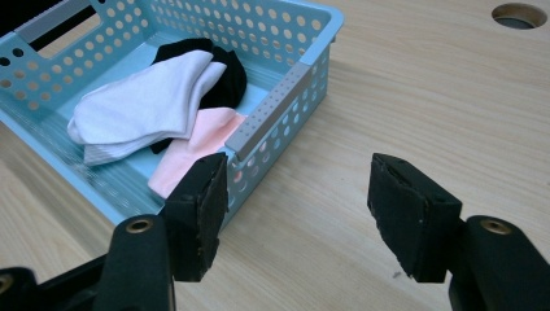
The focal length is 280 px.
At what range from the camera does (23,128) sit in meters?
0.193

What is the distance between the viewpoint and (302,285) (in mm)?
190

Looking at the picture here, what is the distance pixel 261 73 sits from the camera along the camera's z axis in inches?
12.12

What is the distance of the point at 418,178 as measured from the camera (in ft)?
0.260

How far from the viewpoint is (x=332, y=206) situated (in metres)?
0.217

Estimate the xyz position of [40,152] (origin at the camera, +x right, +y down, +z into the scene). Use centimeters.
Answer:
(-14.8, -0.2, 17.8)

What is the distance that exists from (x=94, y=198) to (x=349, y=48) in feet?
0.930

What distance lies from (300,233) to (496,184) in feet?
0.493

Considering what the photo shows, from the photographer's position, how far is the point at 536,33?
285 millimetres

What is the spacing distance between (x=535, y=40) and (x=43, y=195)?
0.504 meters

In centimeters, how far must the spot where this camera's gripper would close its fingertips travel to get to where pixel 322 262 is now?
11.0

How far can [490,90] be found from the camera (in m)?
0.255

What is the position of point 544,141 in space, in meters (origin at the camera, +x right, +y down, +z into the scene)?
(0.213, -0.011, 0.221)

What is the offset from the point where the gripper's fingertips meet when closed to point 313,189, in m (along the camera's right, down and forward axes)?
(0.023, 0.019, 0.115)

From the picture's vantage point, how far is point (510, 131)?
0.754ft

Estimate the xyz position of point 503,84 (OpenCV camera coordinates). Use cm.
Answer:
(21.1, -6.5, 25.6)

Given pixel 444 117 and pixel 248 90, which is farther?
pixel 248 90

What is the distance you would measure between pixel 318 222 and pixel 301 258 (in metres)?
0.030

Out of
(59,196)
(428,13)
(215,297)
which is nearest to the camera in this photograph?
(215,297)

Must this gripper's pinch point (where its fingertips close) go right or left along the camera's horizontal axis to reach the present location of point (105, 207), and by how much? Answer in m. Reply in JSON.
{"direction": "left", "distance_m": 0.098}

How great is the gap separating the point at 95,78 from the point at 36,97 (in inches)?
2.54

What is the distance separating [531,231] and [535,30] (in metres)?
0.226

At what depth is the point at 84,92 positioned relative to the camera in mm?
340

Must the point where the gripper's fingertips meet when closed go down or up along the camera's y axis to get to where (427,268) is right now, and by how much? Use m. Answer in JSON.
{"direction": "down", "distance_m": 0.021}

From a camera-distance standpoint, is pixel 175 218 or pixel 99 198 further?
pixel 99 198

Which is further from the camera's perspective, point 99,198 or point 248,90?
point 248,90

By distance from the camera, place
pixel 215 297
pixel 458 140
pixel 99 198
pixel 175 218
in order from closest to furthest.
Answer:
pixel 175 218, pixel 99 198, pixel 215 297, pixel 458 140
